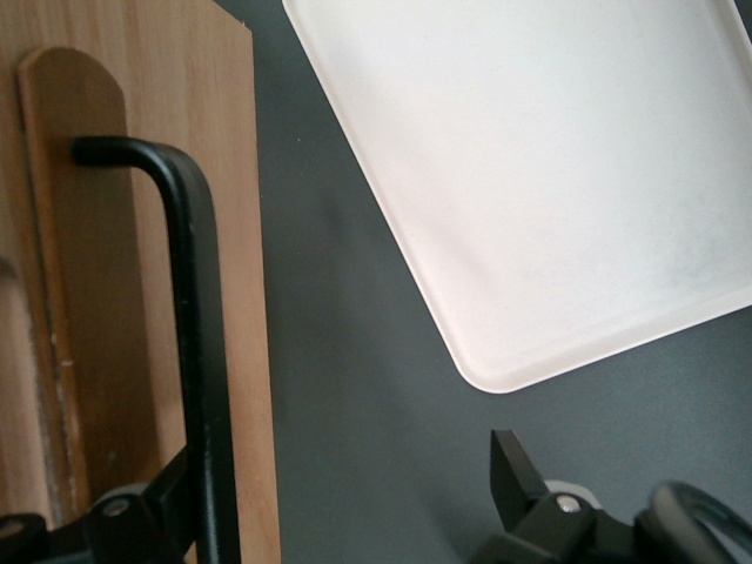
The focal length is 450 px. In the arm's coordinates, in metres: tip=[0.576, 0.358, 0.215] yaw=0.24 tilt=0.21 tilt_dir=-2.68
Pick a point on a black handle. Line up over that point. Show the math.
Black handle: at (176, 173)
Where the gripper would land: (427, 299)
Error right in the image ~ -0.034 m
Error up in the image ~ 0.088 m
Image right, in the arm's axes = (cos(yaw), sin(yaw)) = (cos(0.24), sin(0.24)) = (0.971, 0.238)
Image up, in the arm's axes = (-sin(yaw), cos(yaw)) = (-0.238, 0.971)
Move = error right * image right + error up * image up = -0.034 * (0.971, 0.238) + 0.088 * (-0.238, 0.971) = (-0.054, 0.077) m
New position = tip + move = (0.576, 0.358) + (-0.054, 0.077) = (0.522, 0.435) m
Distance to move = sqrt((-0.054)**2 + 0.077**2) = 0.094 m
Already lined up (within 0.02 m)? 0.094 >= 0.02, so no
